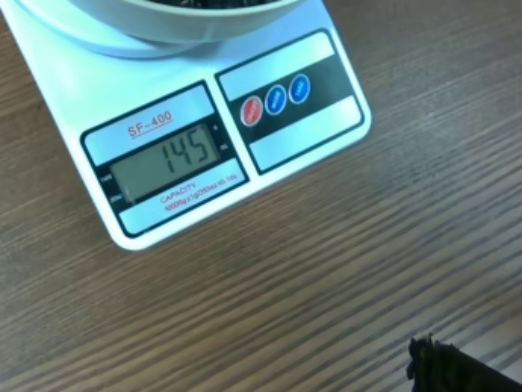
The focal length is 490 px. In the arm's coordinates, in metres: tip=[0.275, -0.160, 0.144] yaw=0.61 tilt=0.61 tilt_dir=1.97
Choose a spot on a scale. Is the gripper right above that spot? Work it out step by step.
Scale: pixel (316, 123)
Spot straight below the gripper: (148, 299)
Error right in the picture ≈ 0.084 m
Error up in the picture ≈ 0.091 m
Picture right, in the arm's axes = (cos(yaw), sin(yaw)) = (cos(0.61), sin(0.61)) = (0.820, 0.573)
Picture up, in the arm's axes = (-sin(yaw), cos(yaw)) = (-0.573, 0.820)
Move = error right × picture right + error up × picture up = 0.084 × (0.820, 0.573) + 0.091 × (-0.573, 0.820) = (0.017, 0.123) m
New position = tip + move = (0.275, -0.160) + (0.017, 0.123) = (0.292, -0.037) m
Distance to move = √(0.017² + 0.123²) = 0.124 m
Lined up (within 0.02 m)? 0.124 ≥ 0.02, so no
